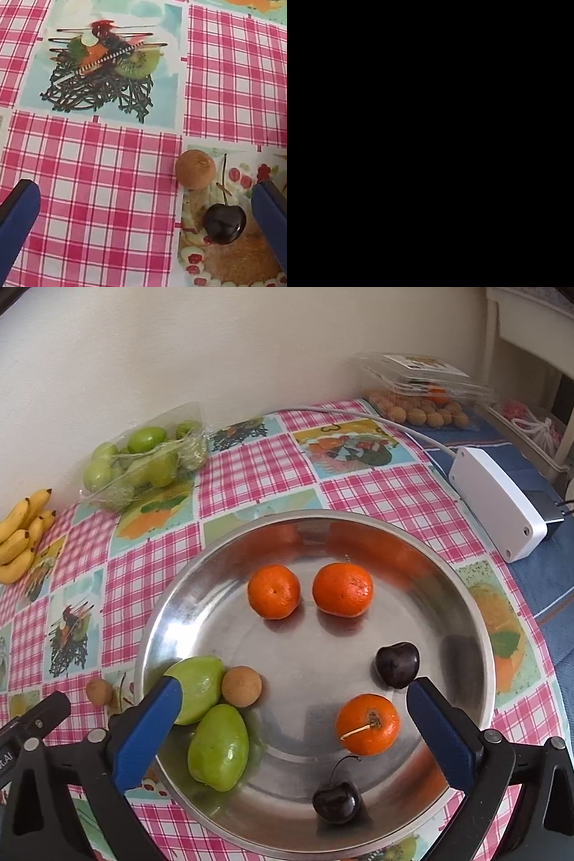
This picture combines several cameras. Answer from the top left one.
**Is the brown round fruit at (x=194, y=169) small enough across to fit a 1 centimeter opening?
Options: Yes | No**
No

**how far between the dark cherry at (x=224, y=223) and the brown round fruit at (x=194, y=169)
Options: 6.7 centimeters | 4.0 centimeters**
4.0 centimeters

